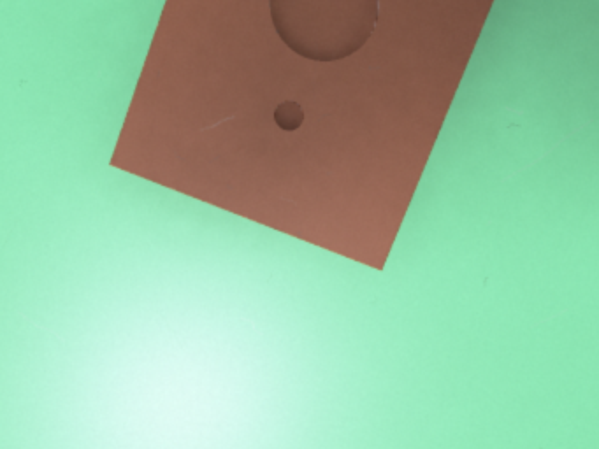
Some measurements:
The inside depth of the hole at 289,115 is 0.4 centimetres.
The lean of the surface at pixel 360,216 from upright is 90°.
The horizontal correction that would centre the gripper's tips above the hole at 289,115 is 6.3 centimetres.
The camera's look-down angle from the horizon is 85°.
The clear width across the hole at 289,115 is 0.8 centimetres.
